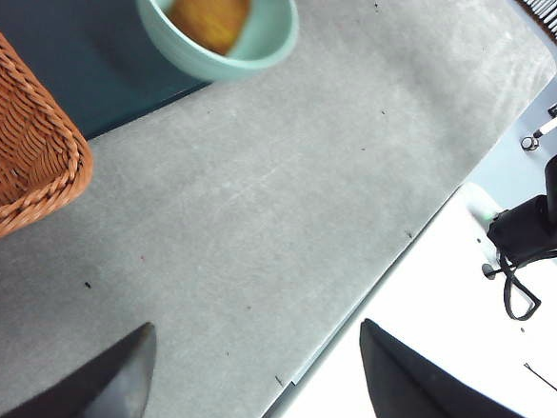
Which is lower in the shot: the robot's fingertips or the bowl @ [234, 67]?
The robot's fingertips.

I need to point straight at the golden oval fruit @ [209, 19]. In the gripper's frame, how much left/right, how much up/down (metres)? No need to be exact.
Left 0.04 m and up 0.11 m.

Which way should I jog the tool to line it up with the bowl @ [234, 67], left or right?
Left.

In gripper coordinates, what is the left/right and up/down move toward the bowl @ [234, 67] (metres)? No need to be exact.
Left 0.02 m and up 0.07 m.

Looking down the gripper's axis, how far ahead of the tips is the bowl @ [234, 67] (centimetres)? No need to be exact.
About 26 cm.

